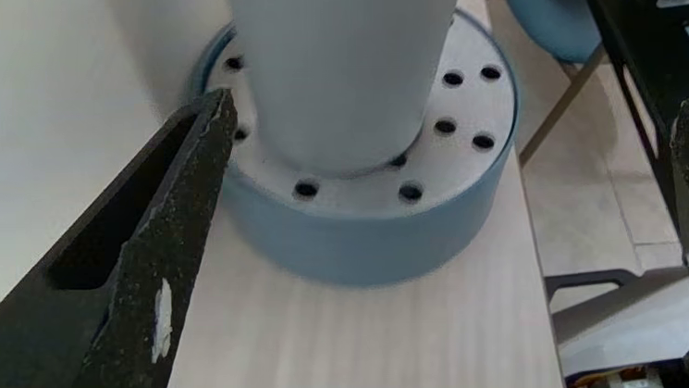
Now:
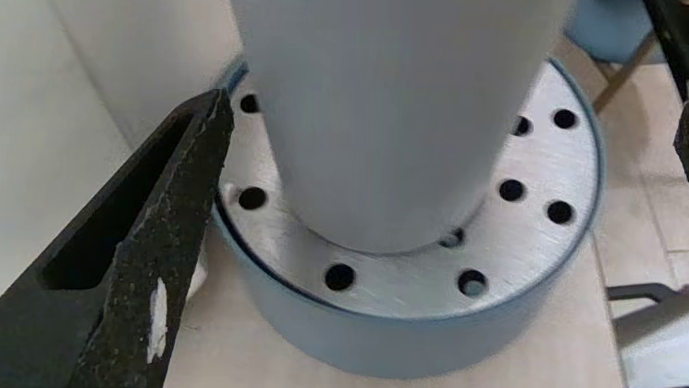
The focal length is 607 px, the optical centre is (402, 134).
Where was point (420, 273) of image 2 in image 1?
[369, 187]
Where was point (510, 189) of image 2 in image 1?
[443, 127]
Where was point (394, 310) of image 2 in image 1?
[348, 215]
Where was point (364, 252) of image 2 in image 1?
[326, 175]
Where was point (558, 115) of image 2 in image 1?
[485, 70]
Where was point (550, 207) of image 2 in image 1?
[475, 140]
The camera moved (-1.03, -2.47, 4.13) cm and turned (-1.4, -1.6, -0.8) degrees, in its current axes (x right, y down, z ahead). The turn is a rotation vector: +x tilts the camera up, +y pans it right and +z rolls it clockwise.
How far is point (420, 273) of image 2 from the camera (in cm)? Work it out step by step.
In image 1: (369, 187)
Lens distortion: small
Without the rotation = (369, 187) rotated by (1.4, 1.6, 0.8) degrees = (385, 172)
Parallax in y = 172 − 273 = -101 px
Pixels from centre = 172 − 134 = 38 px
Depth = (focal length × move down − pixels from centre × move ahead) ÷ parallax = (607 × (-2.47) − 38 × 4.13) ÷ (-101) = (-1499.29 − 156.94) ÷ (-101) = -1656.23 ÷ (-101) = 16.4 cm
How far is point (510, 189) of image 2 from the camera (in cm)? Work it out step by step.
In image 1: (443, 127)
Lens distortion: small
Without the rotation = (443, 127) rotated by (1.4, 1.6, 0.8) degrees = (460, 113)
Parallax in y = 113 − 189 = -76 px
Pixels from centre = 113 − 134 = -21 px
Depth = (focal length × move down − pixels from centre × move ahead) ÷ parallax = (607 × (-2.47) − (-21) × 4.13) ÷ (-76) = (-1499.29 − (-86.73)) ÷ (-76) = -1412.56 ÷ (-76) = 18.6 cm
